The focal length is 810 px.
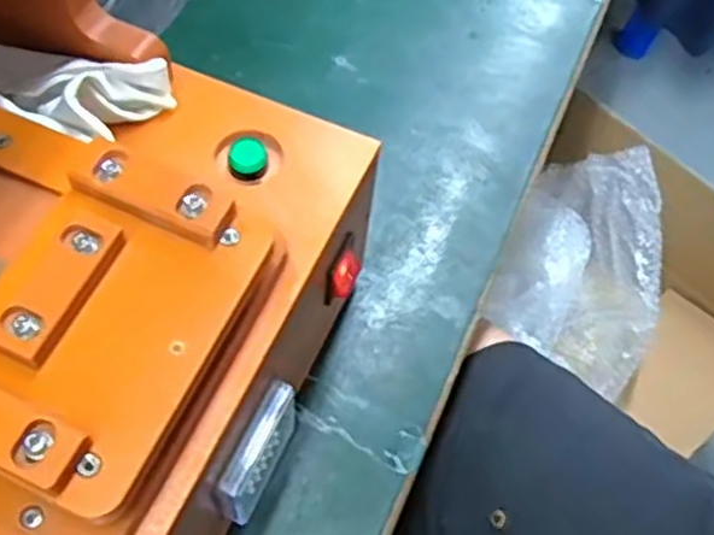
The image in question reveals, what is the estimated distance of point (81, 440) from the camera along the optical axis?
244 millimetres

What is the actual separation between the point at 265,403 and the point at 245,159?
10.4 centimetres

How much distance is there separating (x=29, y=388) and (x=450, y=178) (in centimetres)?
31.2

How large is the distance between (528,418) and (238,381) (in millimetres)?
237

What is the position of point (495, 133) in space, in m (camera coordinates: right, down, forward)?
(0.088, -0.086, 0.521)

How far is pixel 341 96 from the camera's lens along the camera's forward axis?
1.721 feet

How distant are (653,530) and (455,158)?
0.239 meters

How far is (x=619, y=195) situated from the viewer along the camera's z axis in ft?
3.070

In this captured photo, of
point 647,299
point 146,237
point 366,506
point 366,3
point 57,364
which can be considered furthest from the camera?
point 647,299

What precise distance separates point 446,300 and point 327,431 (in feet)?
0.332

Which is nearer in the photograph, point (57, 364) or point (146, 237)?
point (57, 364)

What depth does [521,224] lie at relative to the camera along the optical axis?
988 mm

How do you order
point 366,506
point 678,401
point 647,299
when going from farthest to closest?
point 678,401 → point 647,299 → point 366,506

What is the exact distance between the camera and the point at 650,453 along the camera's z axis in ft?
1.558

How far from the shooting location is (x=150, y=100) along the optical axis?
349 millimetres

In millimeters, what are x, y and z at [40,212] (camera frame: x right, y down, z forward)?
(-118, -20, 296)

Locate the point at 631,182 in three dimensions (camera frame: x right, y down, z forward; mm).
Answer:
(304, -94, 917)

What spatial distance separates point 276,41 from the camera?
54.9cm

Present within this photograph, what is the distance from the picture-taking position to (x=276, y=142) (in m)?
0.356

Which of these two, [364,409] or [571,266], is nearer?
[364,409]

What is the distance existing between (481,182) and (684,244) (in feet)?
1.978

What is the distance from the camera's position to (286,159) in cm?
35.4

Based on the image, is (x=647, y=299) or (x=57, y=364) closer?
(x=57, y=364)
